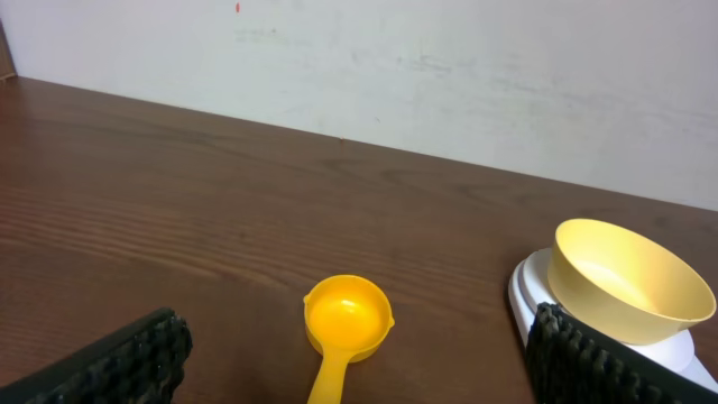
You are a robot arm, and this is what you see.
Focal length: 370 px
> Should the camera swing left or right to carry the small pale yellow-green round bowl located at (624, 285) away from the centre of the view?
left
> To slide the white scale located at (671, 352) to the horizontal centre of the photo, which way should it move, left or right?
left
